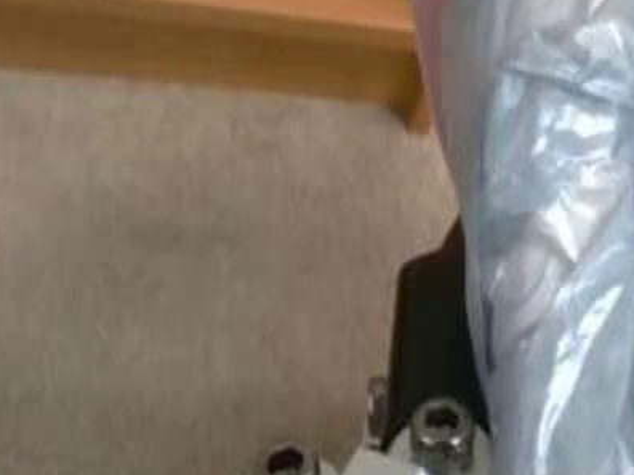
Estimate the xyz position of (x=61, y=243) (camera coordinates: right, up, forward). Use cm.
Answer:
(-12.7, -0.2, 42.2)

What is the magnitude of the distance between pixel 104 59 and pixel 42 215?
0.241ft

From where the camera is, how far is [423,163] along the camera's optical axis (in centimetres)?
48.6

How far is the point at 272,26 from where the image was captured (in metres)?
0.422

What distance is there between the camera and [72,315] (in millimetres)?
410

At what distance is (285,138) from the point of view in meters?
0.472

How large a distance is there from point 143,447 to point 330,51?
19.0 centimetres

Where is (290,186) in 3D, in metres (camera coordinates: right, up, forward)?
(-0.014, 0.022, 0.461)

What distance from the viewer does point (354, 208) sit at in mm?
464

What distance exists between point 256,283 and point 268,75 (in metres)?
0.096

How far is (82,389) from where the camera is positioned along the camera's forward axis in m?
0.398

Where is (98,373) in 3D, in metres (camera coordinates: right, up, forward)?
(-0.104, -0.049, 0.402)

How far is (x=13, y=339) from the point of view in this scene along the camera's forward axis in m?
0.401

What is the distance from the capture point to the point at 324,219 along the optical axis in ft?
1.501

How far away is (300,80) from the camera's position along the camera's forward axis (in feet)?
1.545

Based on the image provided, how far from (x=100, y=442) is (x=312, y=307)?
118 mm
